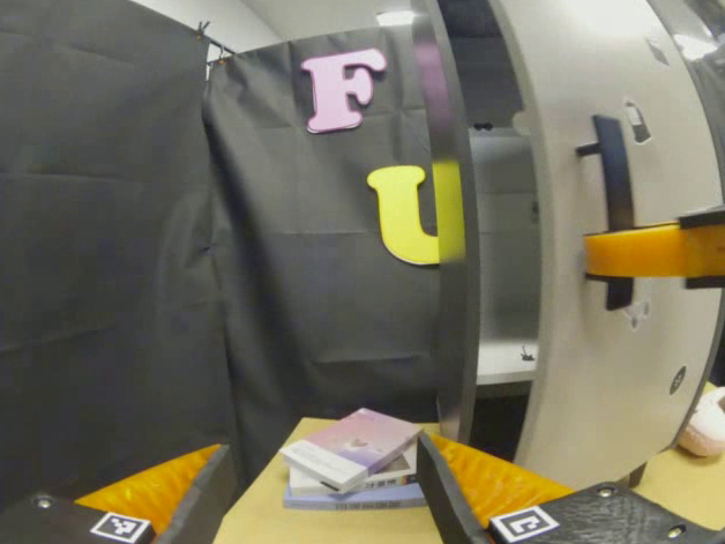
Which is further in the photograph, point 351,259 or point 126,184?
point 351,259

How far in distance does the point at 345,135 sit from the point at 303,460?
100.0 centimetres

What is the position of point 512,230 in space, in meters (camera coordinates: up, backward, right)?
(0.089, -0.690, 0.300)

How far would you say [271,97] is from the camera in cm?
108.6

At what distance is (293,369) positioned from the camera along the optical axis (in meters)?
1.110

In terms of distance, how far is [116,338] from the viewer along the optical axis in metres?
0.718

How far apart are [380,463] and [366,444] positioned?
0.222 ft

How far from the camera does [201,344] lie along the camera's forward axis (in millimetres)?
980

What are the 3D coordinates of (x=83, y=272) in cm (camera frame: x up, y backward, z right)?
(-1.0, -64.4, -60.9)

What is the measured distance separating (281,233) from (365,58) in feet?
2.407

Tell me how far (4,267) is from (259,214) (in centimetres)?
75.0

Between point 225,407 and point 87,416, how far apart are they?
1.609 feet

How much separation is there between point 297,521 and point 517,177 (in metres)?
0.838

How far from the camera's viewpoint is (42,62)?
451mm

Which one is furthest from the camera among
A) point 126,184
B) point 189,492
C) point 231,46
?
point 231,46

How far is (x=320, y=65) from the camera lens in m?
1.071

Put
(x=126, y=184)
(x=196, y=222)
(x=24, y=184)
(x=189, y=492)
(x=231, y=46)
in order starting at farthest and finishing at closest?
(x=231, y=46)
(x=196, y=222)
(x=126, y=184)
(x=24, y=184)
(x=189, y=492)

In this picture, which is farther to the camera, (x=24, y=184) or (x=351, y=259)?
(x=351, y=259)

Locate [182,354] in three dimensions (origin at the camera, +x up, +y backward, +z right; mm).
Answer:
(-268, -917, -492)

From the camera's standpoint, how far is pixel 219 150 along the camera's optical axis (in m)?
1.073

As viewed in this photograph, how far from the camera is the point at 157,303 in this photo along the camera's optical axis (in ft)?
2.812

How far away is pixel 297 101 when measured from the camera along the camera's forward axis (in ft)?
3.567

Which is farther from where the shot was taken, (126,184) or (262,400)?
(262,400)
